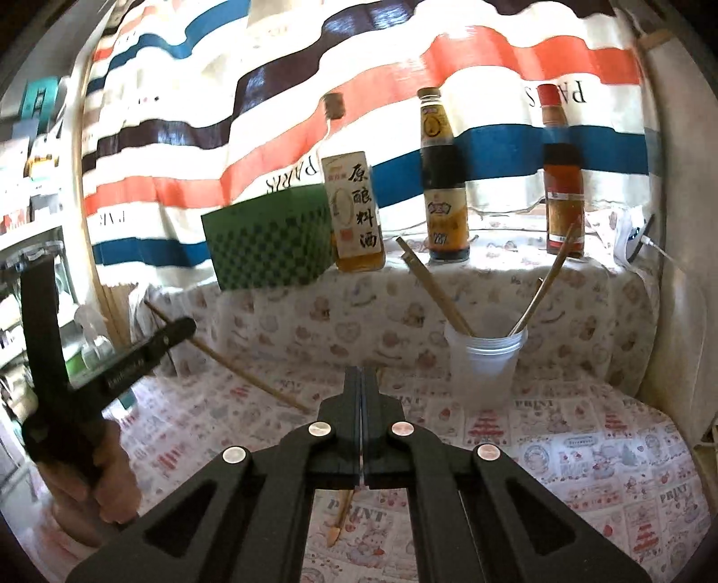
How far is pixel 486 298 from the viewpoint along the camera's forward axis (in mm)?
322

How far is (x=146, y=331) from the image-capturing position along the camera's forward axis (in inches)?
21.23

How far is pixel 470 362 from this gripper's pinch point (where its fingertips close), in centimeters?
18.1

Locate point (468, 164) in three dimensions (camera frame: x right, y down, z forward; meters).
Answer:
(0.136, -0.172, 0.293)

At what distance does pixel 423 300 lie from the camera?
0.35m

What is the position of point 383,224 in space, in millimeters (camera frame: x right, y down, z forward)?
(35, -118, 401)

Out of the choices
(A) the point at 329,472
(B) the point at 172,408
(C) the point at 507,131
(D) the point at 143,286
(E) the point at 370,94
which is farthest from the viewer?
(D) the point at 143,286

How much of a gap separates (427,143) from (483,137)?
78mm

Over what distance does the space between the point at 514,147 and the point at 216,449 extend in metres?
0.51

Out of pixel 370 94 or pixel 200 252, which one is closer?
pixel 370 94

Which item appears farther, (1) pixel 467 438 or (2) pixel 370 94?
(2) pixel 370 94

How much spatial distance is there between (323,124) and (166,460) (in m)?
0.52

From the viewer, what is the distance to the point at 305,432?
78 millimetres

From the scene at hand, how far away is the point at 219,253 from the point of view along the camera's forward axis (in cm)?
38.3

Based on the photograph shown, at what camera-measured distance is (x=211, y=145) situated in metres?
0.42

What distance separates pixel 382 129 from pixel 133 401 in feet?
2.02

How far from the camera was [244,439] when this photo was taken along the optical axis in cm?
29.0

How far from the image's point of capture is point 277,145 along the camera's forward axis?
0.39 m

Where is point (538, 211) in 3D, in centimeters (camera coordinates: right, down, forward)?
(31.3, -15.9, 38.8)

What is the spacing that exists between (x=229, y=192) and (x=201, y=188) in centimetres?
7.1

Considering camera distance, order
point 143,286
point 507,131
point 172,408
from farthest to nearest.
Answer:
1. point 143,286
2. point 172,408
3. point 507,131

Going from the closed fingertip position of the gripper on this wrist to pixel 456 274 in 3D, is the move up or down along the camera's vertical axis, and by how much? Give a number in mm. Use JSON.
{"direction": "up", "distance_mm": 71}

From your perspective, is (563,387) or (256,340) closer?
(563,387)

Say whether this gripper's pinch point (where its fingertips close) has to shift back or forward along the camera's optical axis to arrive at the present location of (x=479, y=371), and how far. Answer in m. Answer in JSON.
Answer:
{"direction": "forward", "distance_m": 0.137}

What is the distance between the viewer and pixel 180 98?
0.36 m

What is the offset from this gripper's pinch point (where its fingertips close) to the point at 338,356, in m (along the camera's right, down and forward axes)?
(-0.033, 0.046, 0.286)

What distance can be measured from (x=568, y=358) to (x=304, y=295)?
1.332 ft
